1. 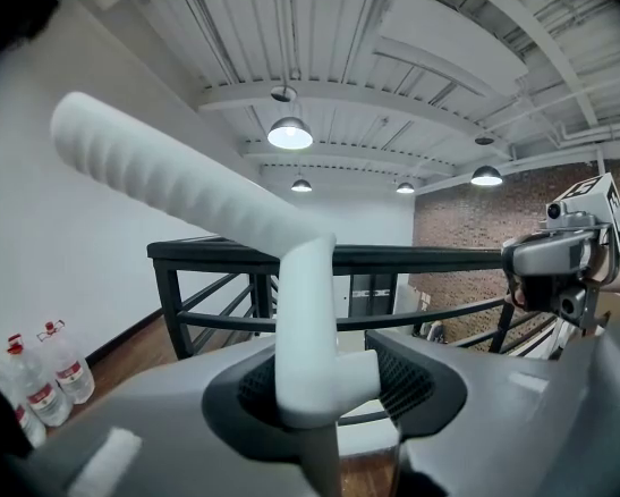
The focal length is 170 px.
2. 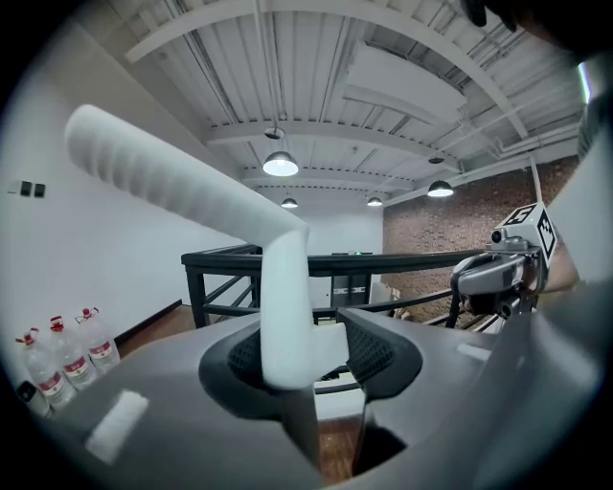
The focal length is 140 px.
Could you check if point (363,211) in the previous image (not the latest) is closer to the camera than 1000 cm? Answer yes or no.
Yes
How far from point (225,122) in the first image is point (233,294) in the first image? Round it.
333 cm
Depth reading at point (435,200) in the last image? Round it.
335 cm
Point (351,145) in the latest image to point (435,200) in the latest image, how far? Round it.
303 cm
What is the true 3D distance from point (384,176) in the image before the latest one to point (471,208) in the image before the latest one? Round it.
290 cm
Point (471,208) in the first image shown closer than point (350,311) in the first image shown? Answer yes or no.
Yes
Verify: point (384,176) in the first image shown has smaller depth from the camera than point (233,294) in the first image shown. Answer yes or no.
No
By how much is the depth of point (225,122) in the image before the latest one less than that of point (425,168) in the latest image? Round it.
53 cm
